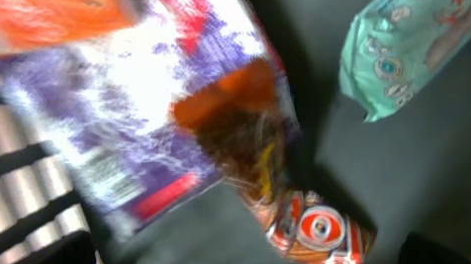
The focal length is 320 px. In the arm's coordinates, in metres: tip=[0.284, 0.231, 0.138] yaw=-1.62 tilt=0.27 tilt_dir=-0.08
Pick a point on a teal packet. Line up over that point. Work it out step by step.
Teal packet: at (415, 26)
Spot straight below the gripper: (242, 192)
Offset right in the image ≈ 0.088 m
Offset up in the image ≈ 0.076 m
Image right, in the arm's axes = (cos(yaw), sin(yaw)) = (cos(-1.62), sin(-1.62)) = (-0.049, -0.999)
Image up, in the arm's axes = (-sin(yaw), cos(yaw)) = (0.999, -0.049)
Move = offset right × image right + offset up × image up = 0.088 × (-0.049, -0.999) + 0.076 × (0.999, -0.049) = (0.072, -0.092) m
Target = tip + move = (0.284, 0.231) + (0.072, -0.092) = (0.356, 0.139) m
Length of the move = √(0.072² + (-0.092)²) = 0.117 m
Lined up before moving (within 0.02 m)? 0.117 ≥ 0.02, so no
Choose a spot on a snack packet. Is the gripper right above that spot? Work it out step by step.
Snack packet: at (230, 116)
Spot straight below the gripper: (242, 192)
Offset right in the image ≈ -0.006 m
Offset up in the image ≈ 0.034 m
Image right, in the arm's axes = (cos(yaw), sin(yaw)) = (cos(-1.62), sin(-1.62)) = (-0.049, -0.999)
Image up, in the arm's axes = (-sin(yaw), cos(yaw)) = (0.999, -0.049)
Move = offset right × image right + offset up × image up = -0.006 × (-0.049, -0.999) + 0.034 × (0.999, -0.049) = (0.034, 0.004) m
Target = tip + move = (0.284, 0.231) + (0.034, 0.004) = (0.318, 0.235) m
Length of the move = √(0.034² + 0.004²) = 0.034 m
Lined up (within 0.02 m)? 0.034 ≥ 0.02, so no
